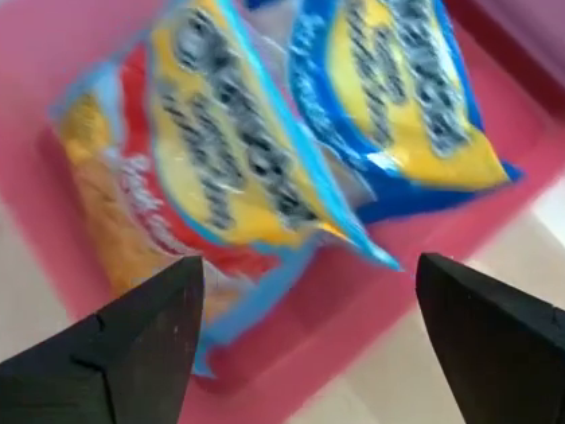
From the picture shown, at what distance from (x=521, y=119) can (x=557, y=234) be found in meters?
0.065

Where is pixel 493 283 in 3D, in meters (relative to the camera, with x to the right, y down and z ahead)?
(0.044, 0.015, 0.092)

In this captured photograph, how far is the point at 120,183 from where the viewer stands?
169mm

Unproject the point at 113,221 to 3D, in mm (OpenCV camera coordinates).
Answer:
(-65, 4, 169)

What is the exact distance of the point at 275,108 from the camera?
0.153 meters

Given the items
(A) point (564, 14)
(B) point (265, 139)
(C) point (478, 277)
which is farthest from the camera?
(A) point (564, 14)

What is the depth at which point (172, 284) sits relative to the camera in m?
0.089

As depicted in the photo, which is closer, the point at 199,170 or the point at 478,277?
the point at 478,277

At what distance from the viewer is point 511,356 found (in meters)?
0.078

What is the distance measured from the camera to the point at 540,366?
0.235ft

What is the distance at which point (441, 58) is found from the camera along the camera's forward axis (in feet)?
0.607

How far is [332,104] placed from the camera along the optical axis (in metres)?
0.180

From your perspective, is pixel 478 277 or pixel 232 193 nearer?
pixel 478 277

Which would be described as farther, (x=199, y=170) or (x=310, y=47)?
(x=310, y=47)

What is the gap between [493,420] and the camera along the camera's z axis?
86 millimetres

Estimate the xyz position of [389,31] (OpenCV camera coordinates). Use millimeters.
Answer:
(46, -77, 188)

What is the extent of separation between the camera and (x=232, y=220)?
15.5 cm

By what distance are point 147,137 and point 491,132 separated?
18.0 cm

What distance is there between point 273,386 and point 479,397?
12.4cm

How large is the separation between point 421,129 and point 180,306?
0.126m

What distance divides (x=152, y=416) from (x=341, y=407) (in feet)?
0.472

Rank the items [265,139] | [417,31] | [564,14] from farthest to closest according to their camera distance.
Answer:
1. [564,14]
2. [417,31]
3. [265,139]

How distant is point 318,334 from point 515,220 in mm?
119
